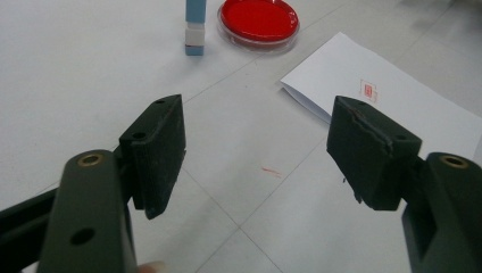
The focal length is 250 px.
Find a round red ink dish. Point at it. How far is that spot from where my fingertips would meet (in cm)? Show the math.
Where the fingertips would meet: at (251, 125), depth: about 10.8 cm
Round red ink dish: at (258, 22), depth: about 23.2 cm
Ahead = object depth - fingertip depth = 23.2 - 10.8 = 12.4 cm
Right of the fingertips: about 1.2 cm
Down from the fingertips: about -10.3 cm
Total distance = sqrt(ahead^2 + right^2 + down^2) = sqrt(12.4^2 + 1.2^2 + (-10.3)^2) = 16.2 cm
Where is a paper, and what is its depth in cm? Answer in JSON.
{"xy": [346, 71], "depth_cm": 21.5}
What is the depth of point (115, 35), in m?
0.218
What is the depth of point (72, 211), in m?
0.056
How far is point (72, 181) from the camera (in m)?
0.065
